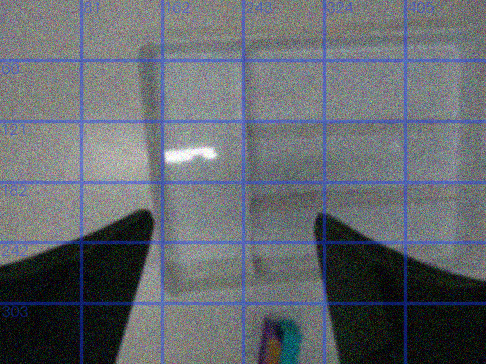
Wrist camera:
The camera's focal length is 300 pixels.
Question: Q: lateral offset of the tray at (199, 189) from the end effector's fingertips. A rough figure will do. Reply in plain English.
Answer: The TCP must translate sideways to align with the tray at (199, 189), by 2 in to the left.

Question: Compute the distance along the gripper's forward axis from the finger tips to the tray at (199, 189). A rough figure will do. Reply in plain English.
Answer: The axial distance from the jaws to the tray at (199, 189) is 5 in.

